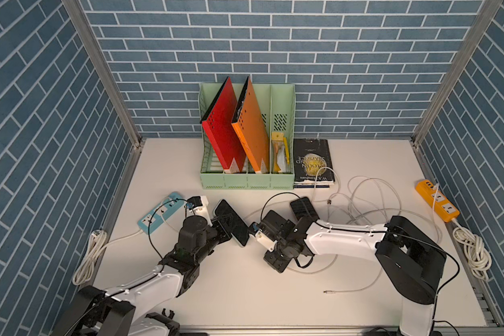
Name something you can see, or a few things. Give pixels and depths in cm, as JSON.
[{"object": "yellow small booklet", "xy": [281, 149], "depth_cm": 115.0}, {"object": "red folder", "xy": [217, 121], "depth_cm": 88.5}, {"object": "orange folder", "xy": [247, 122], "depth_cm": 89.2}, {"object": "green plastic file organizer", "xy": [276, 103], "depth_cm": 109.0}]
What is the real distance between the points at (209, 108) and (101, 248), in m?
0.555
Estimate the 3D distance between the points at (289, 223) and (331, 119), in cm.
60.9
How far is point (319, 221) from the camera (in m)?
0.655
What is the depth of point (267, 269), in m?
0.886
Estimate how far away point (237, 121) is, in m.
0.850
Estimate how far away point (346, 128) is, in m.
1.238
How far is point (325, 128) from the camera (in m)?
1.240
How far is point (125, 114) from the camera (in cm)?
114.3
